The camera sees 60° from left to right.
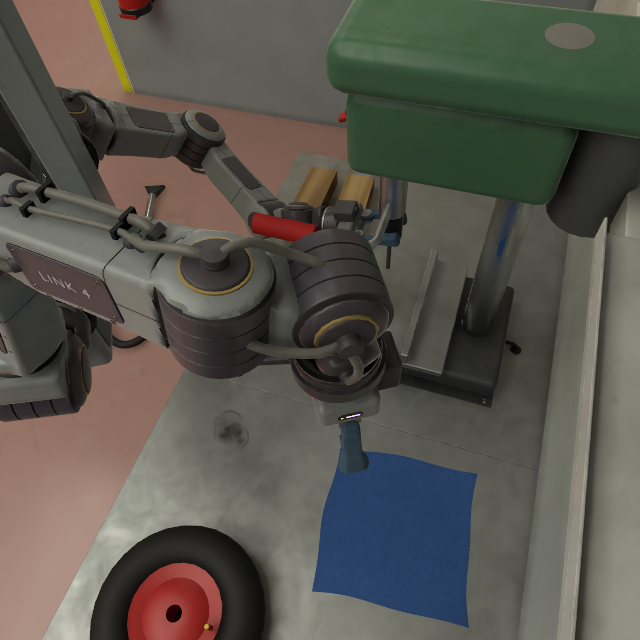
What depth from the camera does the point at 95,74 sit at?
332.0 cm

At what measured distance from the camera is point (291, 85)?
9.179 ft

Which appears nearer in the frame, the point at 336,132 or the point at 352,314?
the point at 352,314

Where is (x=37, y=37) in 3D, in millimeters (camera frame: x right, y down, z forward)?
(-1835, -1835, 3597)

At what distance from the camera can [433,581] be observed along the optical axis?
2.849ft

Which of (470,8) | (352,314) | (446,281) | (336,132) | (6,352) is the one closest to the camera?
(352,314)

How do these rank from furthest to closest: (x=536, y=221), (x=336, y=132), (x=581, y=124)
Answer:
(x=336, y=132), (x=536, y=221), (x=581, y=124)

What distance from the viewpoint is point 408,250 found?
124.7cm

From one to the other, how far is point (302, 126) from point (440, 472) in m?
2.38

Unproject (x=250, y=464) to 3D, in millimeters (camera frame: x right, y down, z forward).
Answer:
(-124, 259, 992)

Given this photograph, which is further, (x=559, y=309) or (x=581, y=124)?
(x=559, y=309)

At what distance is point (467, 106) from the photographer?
2.034 feet

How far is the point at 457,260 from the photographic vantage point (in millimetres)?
1223

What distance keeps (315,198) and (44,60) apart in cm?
303.7

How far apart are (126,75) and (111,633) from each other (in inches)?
119.63

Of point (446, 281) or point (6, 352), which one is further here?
point (446, 281)

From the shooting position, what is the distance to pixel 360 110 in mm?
686

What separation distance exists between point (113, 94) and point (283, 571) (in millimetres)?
3083

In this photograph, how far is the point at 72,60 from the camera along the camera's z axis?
134.66 inches

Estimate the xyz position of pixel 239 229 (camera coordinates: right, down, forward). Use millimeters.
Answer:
(-370, -416, 2546)

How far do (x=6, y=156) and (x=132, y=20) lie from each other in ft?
9.50

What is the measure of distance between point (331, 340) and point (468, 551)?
2.348 feet

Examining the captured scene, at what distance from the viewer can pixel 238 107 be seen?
3.02 m
